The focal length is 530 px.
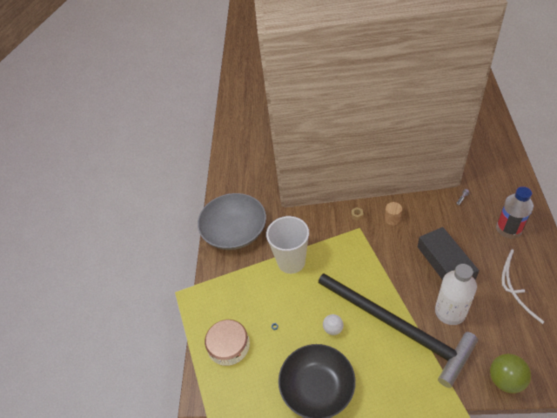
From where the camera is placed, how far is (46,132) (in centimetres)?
252.6

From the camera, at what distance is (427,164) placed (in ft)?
3.877

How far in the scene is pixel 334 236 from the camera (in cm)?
119.2

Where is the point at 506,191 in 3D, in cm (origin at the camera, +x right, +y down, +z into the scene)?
(53.4, -4.2, 122.9)

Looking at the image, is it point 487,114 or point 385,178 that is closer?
point 385,178

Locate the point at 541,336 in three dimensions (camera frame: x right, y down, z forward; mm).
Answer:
(503, 243, 999)

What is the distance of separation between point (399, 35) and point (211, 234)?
59.5 cm

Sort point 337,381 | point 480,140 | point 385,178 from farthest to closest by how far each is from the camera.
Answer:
point 480,140 → point 385,178 → point 337,381

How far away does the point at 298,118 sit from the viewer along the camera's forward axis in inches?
41.33

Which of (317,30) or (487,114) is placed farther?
(487,114)

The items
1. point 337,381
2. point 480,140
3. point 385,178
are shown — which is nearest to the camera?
point 337,381

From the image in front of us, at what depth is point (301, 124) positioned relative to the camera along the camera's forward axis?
106.1cm

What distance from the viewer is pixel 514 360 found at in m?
0.910

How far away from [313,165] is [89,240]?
1260mm

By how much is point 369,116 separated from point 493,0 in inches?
11.73

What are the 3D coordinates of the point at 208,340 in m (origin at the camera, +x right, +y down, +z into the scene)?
(-0.136, 0.254, 1.019)

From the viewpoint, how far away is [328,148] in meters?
1.119

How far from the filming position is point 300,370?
993 millimetres

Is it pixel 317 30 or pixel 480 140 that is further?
pixel 480 140

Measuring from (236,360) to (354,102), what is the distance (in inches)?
21.63

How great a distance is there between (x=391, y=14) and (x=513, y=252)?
1.878 feet

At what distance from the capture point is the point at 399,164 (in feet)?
3.853

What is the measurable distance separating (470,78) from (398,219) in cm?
33.9
